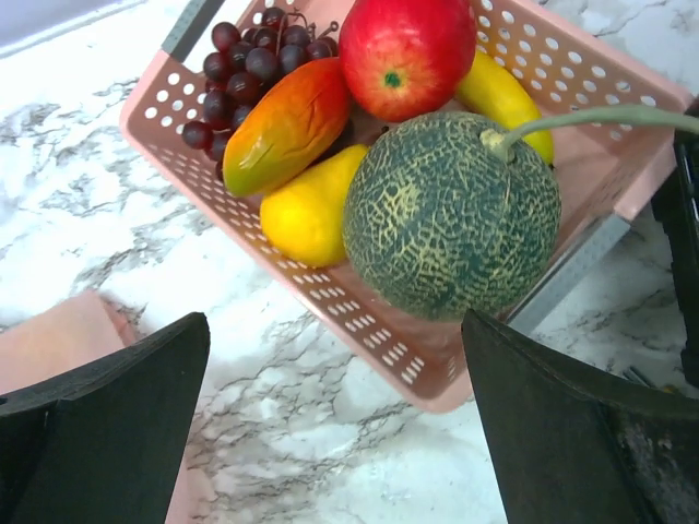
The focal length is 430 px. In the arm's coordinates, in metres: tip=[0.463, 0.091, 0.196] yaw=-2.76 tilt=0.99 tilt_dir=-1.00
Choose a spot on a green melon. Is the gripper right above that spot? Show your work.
Green melon: pixel (450, 228)
Where the gripper would land: (411, 311)
Error right in the picture ≈ 0.037 m
Error up in the picture ≈ 0.039 m
Picture right, in the arm's axes = (cos(yaw), sin(yaw)) = (cos(-2.76), sin(-2.76)) = (-0.928, -0.372)
Picture up, in the arm's axes = (-sin(yaw), cos(yaw)) = (0.372, -0.928)
Move = error right × picture right + error up × picture up = 0.037 × (-0.928, -0.372) + 0.039 × (0.372, -0.928) = (-0.020, -0.050) m
Goal = tip + move = (0.463, 0.091) + (-0.020, -0.050) = (0.443, 0.041) m
Distance to move = √((-0.020)² + (-0.050)²) = 0.054 m
Lined up (within 0.02 m)? 0.054 ≥ 0.02, so no
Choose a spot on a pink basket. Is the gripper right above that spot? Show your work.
Pink basket: pixel (609, 166)
Where the gripper would land: (411, 311)
Error right in the picture ≈ 0.138 m
Error up in the picture ≈ 0.095 m
Picture right, in the arm's axes = (cos(yaw), sin(yaw)) = (cos(-2.76), sin(-2.76)) = (-0.928, -0.372)
Picture up, in the arm's axes = (-sin(yaw), cos(yaw)) = (0.372, -0.928)
Move = error right × picture right + error up × picture up = 0.138 × (-0.928, -0.372) + 0.095 × (0.372, -0.928) = (-0.093, -0.139) m
Goal = tip + move = (0.463, 0.091) + (-0.093, -0.139) = (0.370, -0.048) m
Distance to move = √((-0.093)² + (-0.139)²) = 0.167 m
Lined up (within 0.02 m)? 0.167 ≥ 0.02, so no
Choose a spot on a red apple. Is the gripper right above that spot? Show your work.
Red apple: pixel (406, 49)
Where the gripper would land: (411, 311)
Error right in the picture ≈ 0.018 m
Error up in the picture ≈ 0.137 m
Picture right, in the arm's axes = (cos(yaw), sin(yaw)) = (cos(-2.76), sin(-2.76)) = (-0.928, -0.372)
Picture up, in the arm's axes = (-sin(yaw), cos(yaw)) = (0.372, -0.928)
Move = error right × picture right + error up × picture up = 0.018 × (-0.928, -0.372) + 0.137 × (0.372, -0.928) = (0.034, -0.134) m
Goal = tip + move = (0.463, 0.091) + (0.034, -0.134) = (0.497, -0.043) m
Distance to move = √(0.034² + (-0.134)²) = 0.138 m
Lined up (within 0.02 m)? 0.138 ≥ 0.02, so no
